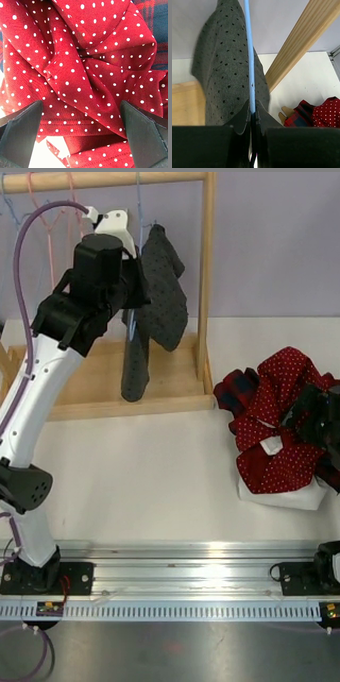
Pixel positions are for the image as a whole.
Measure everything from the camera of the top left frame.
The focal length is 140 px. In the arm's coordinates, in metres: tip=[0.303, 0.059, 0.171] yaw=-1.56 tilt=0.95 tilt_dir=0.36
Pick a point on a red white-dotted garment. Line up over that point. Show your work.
Red white-dotted garment: pixel (84, 63)
Where the gripper would land: (80, 103)
Error right in the image ≈ 0.007 m
Error up in the image ≈ 0.042 m
Image right, in the arm's axes = (cos(yaw), sin(yaw)) = (cos(-1.56), sin(-1.56)) = (0.011, -1.000)
Image up, in the arm's axes = (-sin(yaw), cos(yaw)) = (1.000, 0.011)
Move = error right × image right + error up × image up = 0.007 × (0.011, -1.000) + 0.042 × (1.000, 0.011) = (0.042, -0.007) m
Target = tip + move = (0.303, 0.059) + (0.042, -0.007) = (0.345, 0.052) m
Length of the move = √(0.042² + (-0.007)²) = 0.043 m
Already lined up (within 0.02 m)? 0.043 ≥ 0.02, so no
